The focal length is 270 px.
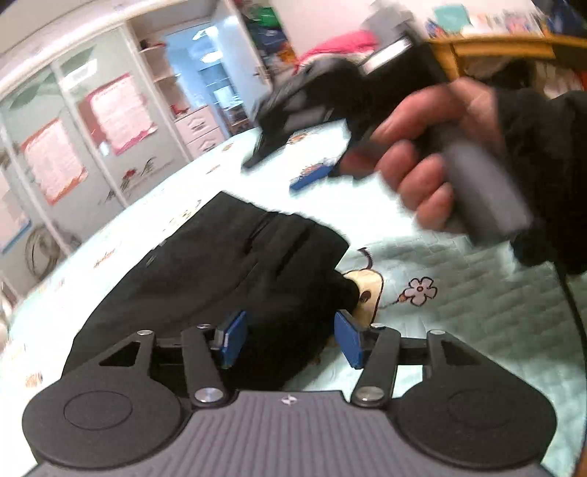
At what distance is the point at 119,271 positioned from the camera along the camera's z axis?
55.9 cm

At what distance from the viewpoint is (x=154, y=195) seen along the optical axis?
1.13 m

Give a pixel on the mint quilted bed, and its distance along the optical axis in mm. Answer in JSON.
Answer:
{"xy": [459, 293], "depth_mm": 184}

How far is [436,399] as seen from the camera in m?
0.05

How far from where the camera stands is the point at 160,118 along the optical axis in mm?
1904

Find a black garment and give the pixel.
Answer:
(234, 264)

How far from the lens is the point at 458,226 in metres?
0.13

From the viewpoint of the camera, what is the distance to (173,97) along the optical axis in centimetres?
203.0

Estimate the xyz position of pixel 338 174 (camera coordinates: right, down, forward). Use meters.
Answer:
(0.036, -0.056, 0.195)

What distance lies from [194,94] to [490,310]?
9.682ft

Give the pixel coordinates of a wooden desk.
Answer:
(495,48)

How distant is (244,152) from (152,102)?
1557 millimetres

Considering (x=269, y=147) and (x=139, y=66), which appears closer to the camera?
(x=269, y=147)

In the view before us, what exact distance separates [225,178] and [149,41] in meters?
2.23

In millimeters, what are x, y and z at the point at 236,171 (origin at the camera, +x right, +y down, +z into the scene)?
(-162, -236, 792)

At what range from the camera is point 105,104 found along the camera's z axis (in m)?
1.58

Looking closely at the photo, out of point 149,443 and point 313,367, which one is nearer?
point 149,443

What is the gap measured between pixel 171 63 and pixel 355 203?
287.4 cm

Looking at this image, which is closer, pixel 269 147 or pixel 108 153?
pixel 269 147

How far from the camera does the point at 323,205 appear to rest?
1.304 ft
